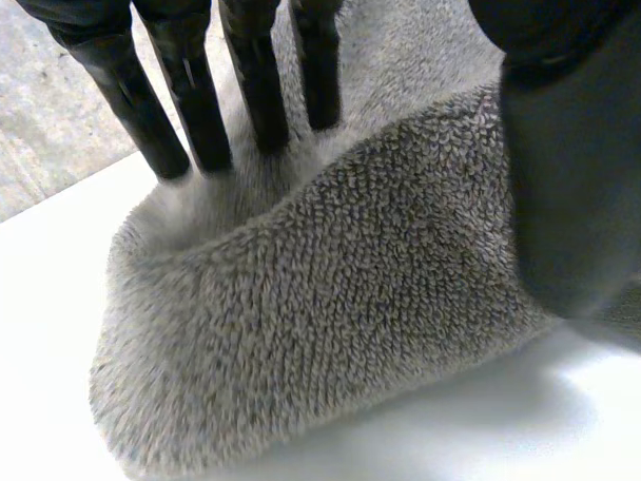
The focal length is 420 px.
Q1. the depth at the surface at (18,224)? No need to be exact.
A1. About 54 cm from the camera.

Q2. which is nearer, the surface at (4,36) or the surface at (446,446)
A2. Looks like the surface at (446,446).

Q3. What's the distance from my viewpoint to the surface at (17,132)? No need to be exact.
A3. 58 cm, roughly.

